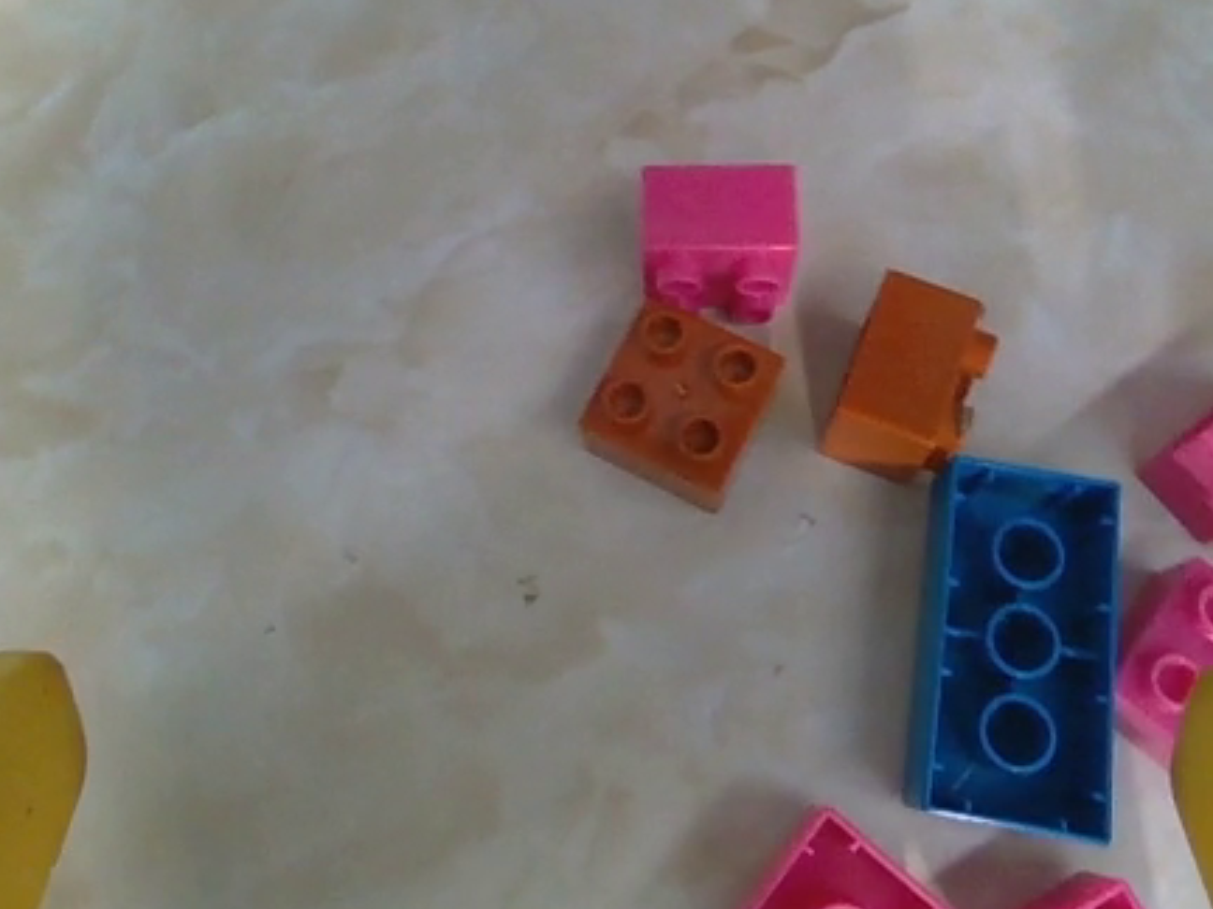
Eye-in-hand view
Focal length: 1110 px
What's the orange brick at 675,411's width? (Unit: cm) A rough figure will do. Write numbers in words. Three centimetres
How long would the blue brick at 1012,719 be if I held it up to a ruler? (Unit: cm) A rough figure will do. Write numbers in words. Six centimetres
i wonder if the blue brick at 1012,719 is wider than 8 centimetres No
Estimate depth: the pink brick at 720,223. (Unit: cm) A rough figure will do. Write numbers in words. Twenty-two centimetres
